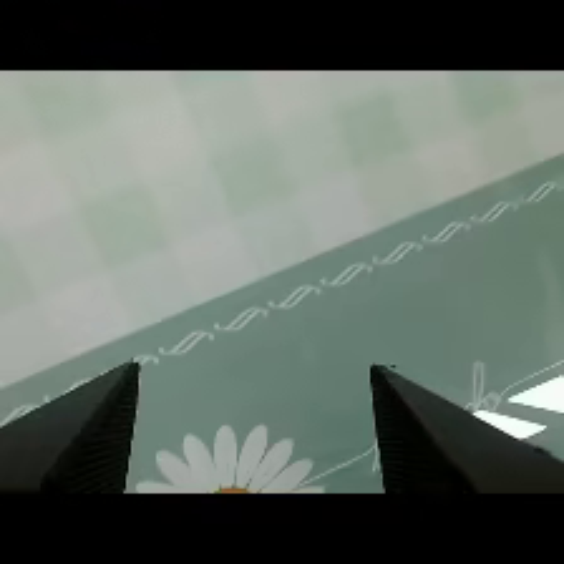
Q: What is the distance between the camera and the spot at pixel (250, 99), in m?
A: 0.341
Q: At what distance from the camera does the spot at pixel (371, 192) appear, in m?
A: 0.362
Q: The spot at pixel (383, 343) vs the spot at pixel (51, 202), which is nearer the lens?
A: spot at pixel (51, 202)
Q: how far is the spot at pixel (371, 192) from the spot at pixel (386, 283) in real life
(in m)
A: 0.056
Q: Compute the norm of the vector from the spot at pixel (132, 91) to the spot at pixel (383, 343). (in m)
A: 0.207
